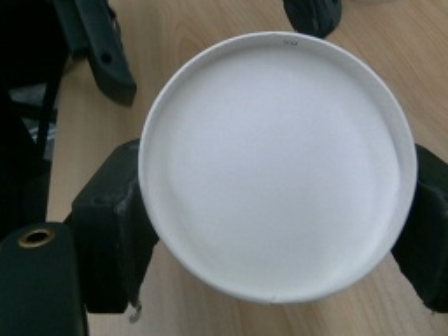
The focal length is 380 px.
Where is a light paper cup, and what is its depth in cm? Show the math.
Location: (279, 156)
Edges: (180, 70), (375, 265)
Size in pixels = √((375 − 180)² + (265 − 70)²) = 276 px
Actual size ≈ 5.3 cm
Depth = focal length × actual size / size in pixels = 380 × 5.3 / 276 = 7.3 cm
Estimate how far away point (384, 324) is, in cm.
17.4
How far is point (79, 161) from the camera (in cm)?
29.3
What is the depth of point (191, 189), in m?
0.076
